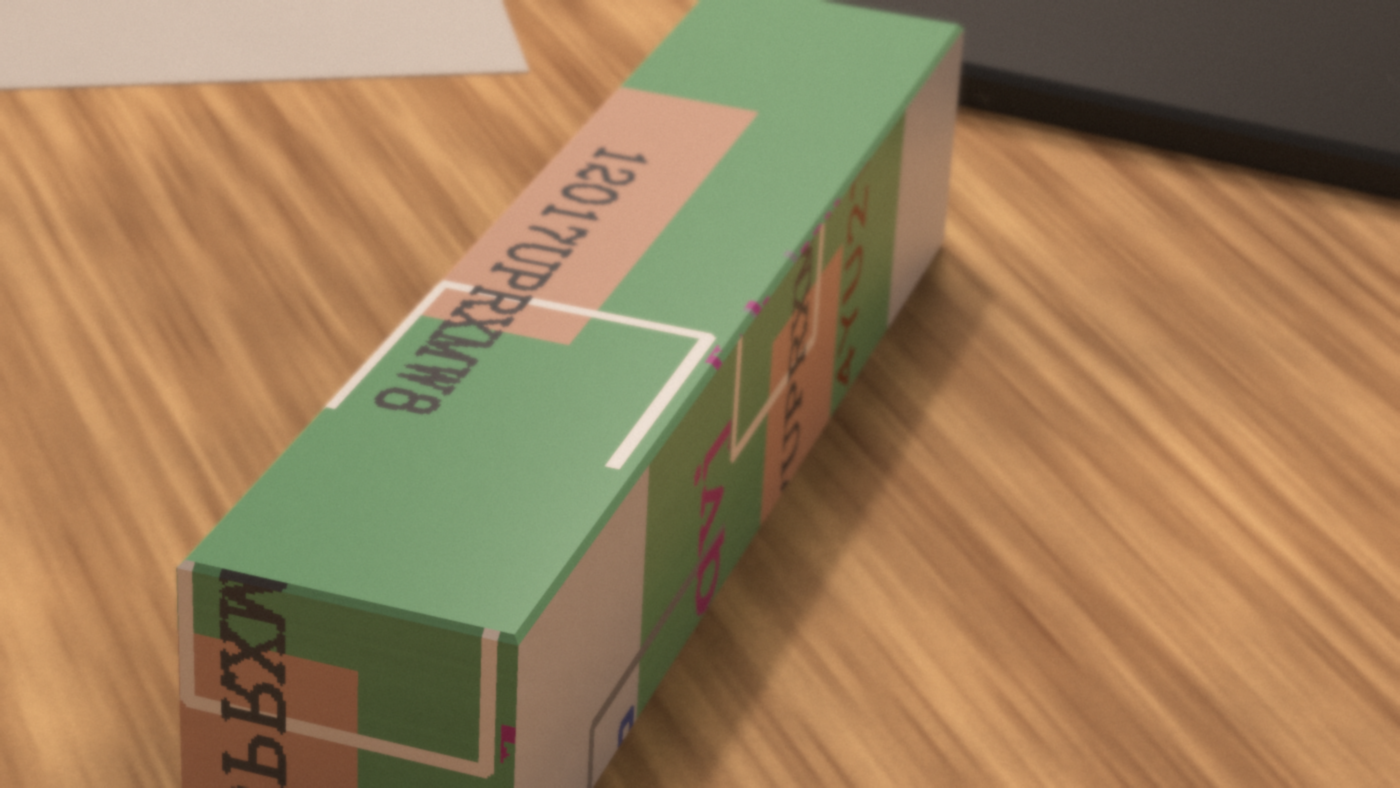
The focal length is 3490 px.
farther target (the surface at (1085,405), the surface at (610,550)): surface at (1085,405)
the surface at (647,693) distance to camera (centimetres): 43.9
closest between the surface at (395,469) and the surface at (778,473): surface at (395,469)
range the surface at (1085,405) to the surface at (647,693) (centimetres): 10.6
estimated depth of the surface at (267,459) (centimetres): 49.0
